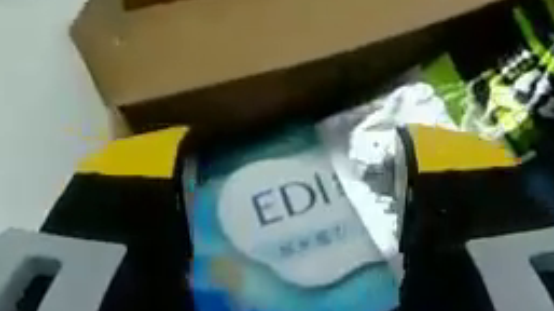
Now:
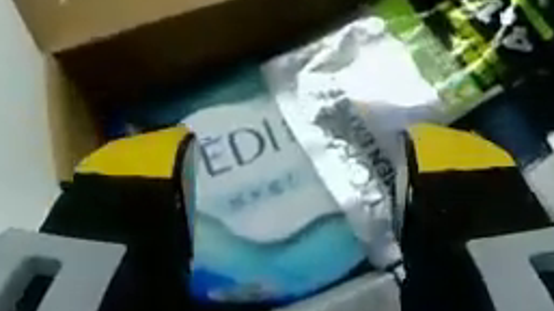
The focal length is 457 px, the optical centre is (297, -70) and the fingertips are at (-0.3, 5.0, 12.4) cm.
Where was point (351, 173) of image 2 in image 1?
[392, 223]
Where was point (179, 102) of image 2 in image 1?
[234, 153]
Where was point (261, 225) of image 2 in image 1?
[307, 271]
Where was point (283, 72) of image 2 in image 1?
[336, 131]
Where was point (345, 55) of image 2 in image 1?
[395, 117]
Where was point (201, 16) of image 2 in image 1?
[267, 76]
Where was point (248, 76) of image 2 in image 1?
[303, 133]
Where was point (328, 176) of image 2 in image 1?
[373, 227]
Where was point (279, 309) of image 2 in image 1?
out of view
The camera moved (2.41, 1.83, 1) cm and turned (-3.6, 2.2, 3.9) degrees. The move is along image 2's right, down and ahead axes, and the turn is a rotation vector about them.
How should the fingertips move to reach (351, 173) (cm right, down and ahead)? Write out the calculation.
In image 1: (392, 223)
Lens distortion: too large to triangulate
Estimated depth ~ 17.7 cm
Right of the camera ~ 2.4 cm
Down from the camera ~ 10.5 cm
Offset = (right, down, depth) - fingertips = (2.4, 10.5, 17.7) - (-0.3, 5.0, 12.4) = (2.7, 5.5, 5.3) cm
Between the fingers? no
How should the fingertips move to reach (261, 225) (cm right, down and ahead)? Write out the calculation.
In image 1: (307, 271)
Lens distortion: too large to triangulate
Estimated depth ~ 16.5 cm
Right of the camera ~ -1.5 cm
Down from the camera ~ 12.6 cm
Offset = (right, down, depth) - fingertips = (-1.5, 12.6, 16.5) - (-0.3, 5.0, 12.4) = (-1.2, 7.6, 4.1) cm
Between the fingers? no
